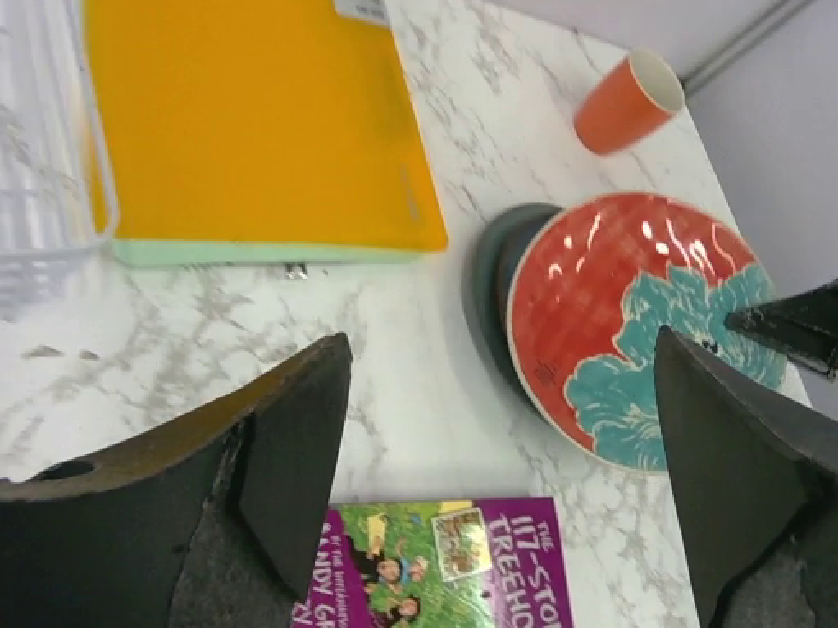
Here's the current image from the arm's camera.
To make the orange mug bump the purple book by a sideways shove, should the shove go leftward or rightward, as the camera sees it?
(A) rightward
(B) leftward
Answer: B
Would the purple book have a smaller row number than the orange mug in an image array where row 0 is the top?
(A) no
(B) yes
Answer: A
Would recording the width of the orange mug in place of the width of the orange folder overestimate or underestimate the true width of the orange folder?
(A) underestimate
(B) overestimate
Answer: A
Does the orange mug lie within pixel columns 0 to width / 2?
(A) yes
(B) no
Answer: B
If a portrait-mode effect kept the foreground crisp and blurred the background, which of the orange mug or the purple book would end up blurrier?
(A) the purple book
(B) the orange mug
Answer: B
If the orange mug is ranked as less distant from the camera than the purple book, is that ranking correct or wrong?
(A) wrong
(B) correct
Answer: A
